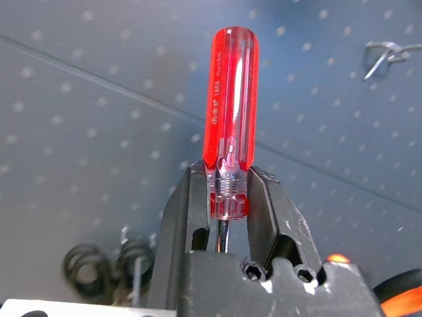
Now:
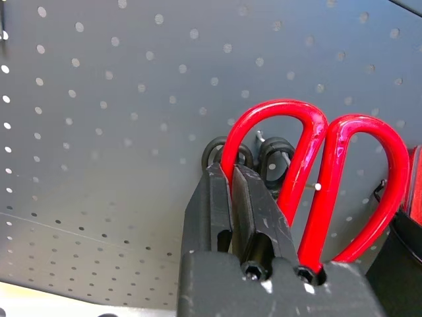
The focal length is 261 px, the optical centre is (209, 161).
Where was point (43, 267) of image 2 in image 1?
out of view
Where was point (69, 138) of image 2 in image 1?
out of view
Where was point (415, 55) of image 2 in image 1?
hidden
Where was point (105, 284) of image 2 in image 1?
out of view
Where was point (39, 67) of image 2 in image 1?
out of view
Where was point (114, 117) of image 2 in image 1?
out of view
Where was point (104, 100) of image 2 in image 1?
out of view
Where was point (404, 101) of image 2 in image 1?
hidden
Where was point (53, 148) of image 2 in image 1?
out of view
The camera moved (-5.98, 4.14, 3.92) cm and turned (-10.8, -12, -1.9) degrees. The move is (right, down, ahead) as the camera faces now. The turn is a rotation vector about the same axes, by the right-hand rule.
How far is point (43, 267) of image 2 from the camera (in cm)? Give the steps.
Same point in image 1: out of view, so can't triangulate
Depth by eye ~ 30.1 cm
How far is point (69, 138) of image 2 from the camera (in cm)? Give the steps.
Same point in image 1: out of view, so can't triangulate
Depth by eye ~ 21.3 cm
